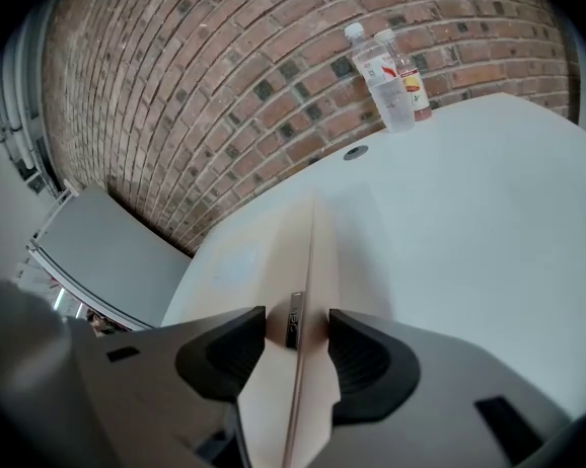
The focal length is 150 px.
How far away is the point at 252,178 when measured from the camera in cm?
49.5

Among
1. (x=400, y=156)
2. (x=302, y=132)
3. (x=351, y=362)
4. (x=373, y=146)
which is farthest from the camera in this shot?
(x=302, y=132)

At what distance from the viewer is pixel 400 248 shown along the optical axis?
0.135 m

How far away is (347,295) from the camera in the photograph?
14.4 cm

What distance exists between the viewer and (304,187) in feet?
1.140

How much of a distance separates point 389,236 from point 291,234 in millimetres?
107

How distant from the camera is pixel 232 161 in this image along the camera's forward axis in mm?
452

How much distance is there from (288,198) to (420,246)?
0.982 feet

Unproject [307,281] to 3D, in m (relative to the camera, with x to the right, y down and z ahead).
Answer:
(0.011, 0.037, 0.115)

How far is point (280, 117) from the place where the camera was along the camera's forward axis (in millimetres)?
337

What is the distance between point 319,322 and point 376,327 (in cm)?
4.6

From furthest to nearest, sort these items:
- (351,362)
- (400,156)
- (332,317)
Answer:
(400,156) > (332,317) > (351,362)

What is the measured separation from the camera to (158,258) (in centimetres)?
75.1

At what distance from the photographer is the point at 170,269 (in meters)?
0.791

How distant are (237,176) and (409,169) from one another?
490 mm

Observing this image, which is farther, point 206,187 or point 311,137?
point 206,187

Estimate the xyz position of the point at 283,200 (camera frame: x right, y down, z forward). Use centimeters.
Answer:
(-2.4, -8.6, 37.9)

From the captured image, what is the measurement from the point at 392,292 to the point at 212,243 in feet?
1.996

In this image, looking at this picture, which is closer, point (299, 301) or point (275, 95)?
point (299, 301)

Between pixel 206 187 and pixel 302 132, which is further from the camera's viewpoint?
pixel 206 187

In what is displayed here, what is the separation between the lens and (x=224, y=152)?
16.95 inches

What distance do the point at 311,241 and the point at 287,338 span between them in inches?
3.15

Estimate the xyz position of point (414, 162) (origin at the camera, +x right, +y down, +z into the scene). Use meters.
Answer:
(0.182, -0.108, 0.182)
